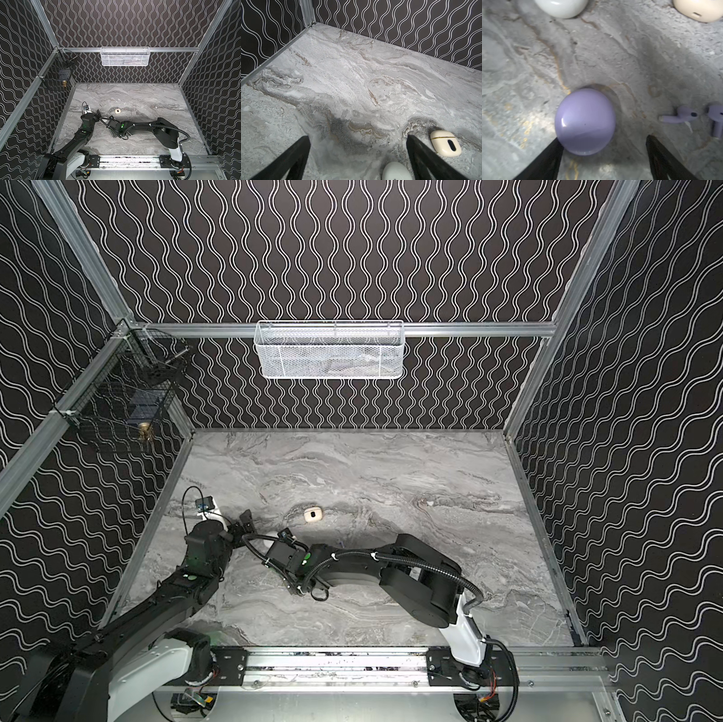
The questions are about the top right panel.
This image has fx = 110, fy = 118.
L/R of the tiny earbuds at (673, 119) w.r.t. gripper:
right
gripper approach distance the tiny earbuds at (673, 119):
17 mm
